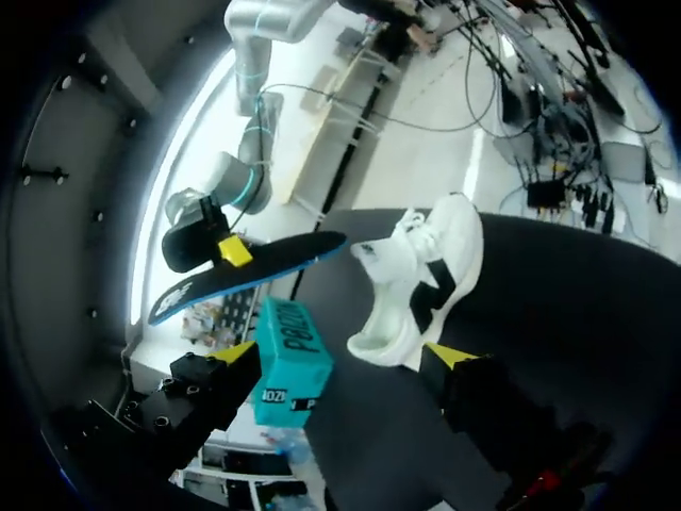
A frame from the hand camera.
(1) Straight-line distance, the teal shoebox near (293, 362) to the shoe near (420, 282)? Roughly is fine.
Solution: That's roughly 15 inches.
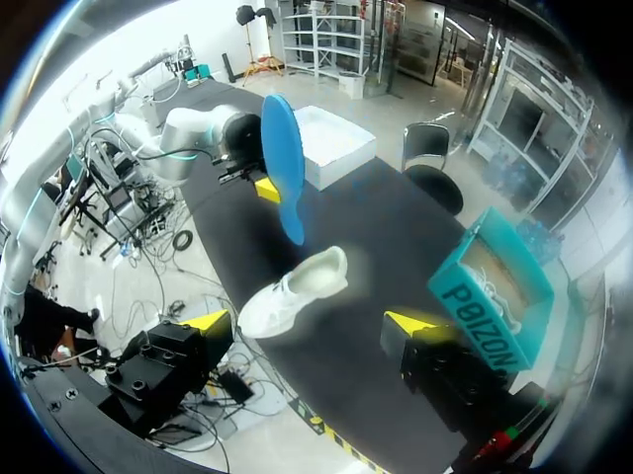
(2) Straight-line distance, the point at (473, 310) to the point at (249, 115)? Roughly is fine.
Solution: That's roughly 24 inches.
